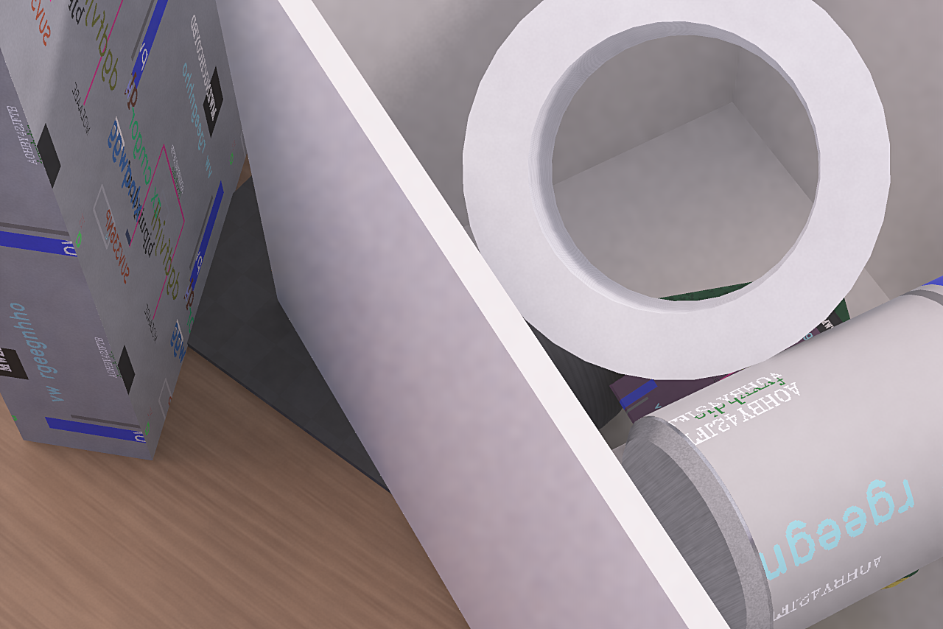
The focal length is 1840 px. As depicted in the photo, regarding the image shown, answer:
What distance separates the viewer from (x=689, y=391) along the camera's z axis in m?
0.57

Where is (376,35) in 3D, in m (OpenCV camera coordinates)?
(-0.029, -0.087, 0.574)

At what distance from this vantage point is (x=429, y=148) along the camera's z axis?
63.7cm

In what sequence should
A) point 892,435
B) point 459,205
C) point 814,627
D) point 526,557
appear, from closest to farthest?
point 892,435 < point 526,557 < point 814,627 < point 459,205

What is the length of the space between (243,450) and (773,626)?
252 mm

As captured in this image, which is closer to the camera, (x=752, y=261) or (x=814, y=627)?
(x=814, y=627)

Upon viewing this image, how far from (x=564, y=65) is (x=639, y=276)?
0.663ft

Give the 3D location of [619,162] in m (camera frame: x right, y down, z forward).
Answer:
(0.057, -0.058, 0.702)

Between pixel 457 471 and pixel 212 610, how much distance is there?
142mm

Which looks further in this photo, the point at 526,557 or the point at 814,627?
the point at 814,627

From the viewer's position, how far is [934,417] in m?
0.46

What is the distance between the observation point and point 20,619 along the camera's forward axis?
616mm

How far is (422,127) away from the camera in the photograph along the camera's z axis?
24.61 inches

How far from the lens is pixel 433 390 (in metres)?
0.50

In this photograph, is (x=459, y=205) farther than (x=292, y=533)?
Yes

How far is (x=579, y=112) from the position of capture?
2.188 ft

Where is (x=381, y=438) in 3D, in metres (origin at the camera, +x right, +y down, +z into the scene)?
(-0.030, 0.041, 0.605)

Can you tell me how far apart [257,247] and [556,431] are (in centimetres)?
30.9

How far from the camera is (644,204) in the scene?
69.2cm

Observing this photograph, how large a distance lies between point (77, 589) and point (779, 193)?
293 mm

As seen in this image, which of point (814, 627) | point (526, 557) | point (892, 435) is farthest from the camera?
point (814, 627)

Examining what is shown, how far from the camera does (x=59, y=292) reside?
55.5 centimetres

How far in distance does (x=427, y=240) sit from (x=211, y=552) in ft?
0.77
